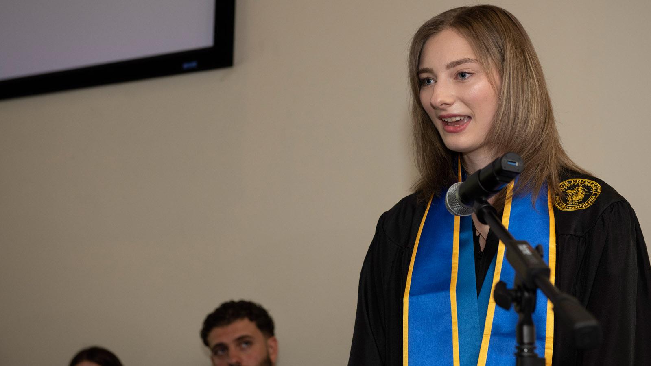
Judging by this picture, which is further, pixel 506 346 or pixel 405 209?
pixel 405 209

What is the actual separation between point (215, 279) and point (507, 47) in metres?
2.02

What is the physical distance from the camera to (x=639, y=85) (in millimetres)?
2662

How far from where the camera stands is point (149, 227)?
3605 mm

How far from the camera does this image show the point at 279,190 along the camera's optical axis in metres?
3.35

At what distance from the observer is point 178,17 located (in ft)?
12.1

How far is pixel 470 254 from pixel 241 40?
80.5 inches

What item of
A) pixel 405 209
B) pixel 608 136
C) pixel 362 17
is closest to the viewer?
pixel 405 209

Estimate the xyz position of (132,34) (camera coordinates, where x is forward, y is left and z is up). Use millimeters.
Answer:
(3811, 1039, 798)

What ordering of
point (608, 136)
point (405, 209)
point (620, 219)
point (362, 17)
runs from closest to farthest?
1. point (620, 219)
2. point (405, 209)
3. point (608, 136)
4. point (362, 17)

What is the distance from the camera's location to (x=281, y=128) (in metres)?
3.39

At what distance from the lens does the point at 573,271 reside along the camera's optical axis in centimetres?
168

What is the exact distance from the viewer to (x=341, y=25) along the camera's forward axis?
131 inches

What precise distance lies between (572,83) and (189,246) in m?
1.93

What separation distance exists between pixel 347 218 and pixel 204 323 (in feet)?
2.60

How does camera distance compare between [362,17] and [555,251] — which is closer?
[555,251]

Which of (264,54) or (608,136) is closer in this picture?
(608,136)

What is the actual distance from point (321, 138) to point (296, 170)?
189mm

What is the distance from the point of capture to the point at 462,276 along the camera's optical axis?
190 cm

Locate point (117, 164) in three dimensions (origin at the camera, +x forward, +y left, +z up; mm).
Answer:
(3750, 1100, 100)

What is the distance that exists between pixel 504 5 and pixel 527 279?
7.04 feet

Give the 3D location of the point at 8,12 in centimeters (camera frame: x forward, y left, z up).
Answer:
(421, 189, 102)

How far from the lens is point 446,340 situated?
6.22 feet
